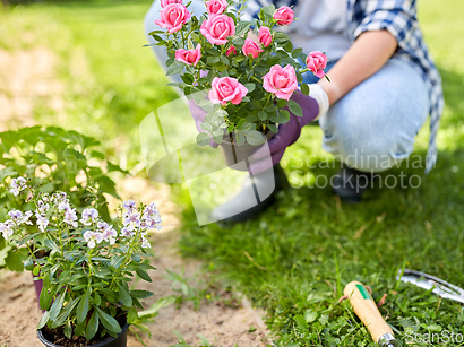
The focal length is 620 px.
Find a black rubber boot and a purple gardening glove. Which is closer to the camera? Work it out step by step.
Black rubber boot: pixel (250, 198), depth ≈ 138.1 cm
Purple gardening glove: pixel (285, 135), depth ≈ 106.8 cm
Depths: 106.8 < 138.1
Closer: purple gardening glove
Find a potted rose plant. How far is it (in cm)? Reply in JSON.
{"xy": [234, 68], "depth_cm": 96.2}
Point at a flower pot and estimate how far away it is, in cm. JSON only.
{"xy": [239, 152], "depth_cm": 104.5}
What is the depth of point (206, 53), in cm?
94.7
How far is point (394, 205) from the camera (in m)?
1.403
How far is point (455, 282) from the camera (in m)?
1.161
